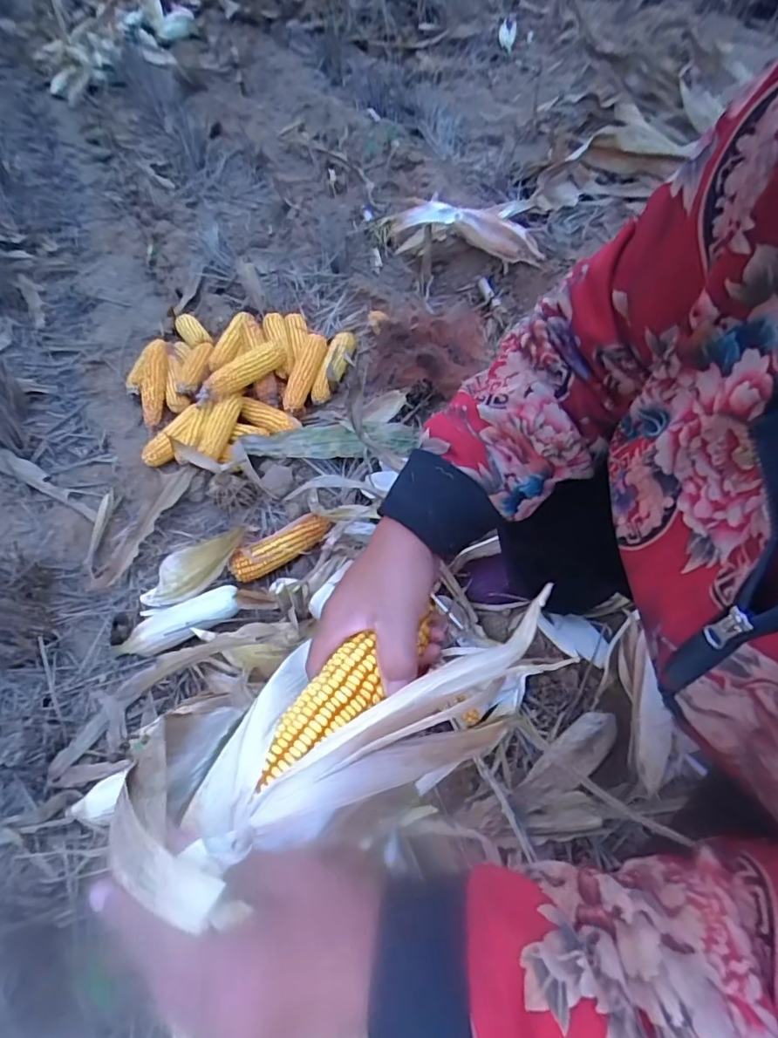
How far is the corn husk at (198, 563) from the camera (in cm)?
85.8
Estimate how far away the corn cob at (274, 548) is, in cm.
90.4
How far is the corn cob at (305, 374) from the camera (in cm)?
111.7
